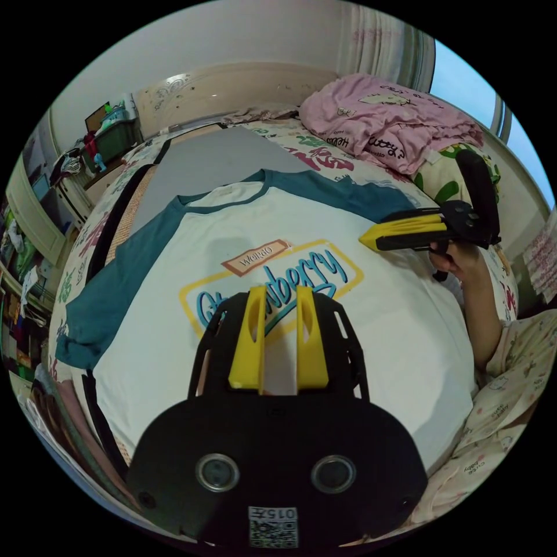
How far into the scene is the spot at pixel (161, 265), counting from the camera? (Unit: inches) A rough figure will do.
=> Around 8 in.
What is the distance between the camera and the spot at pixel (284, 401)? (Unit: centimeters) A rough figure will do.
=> Around 5 cm.
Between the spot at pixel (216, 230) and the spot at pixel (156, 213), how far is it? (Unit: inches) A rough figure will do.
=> Around 7 in.
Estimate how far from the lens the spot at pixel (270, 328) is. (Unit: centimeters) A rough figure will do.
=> Around 16 cm.
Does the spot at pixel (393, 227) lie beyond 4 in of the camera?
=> Yes.
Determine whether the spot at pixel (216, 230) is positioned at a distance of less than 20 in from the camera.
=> Yes.
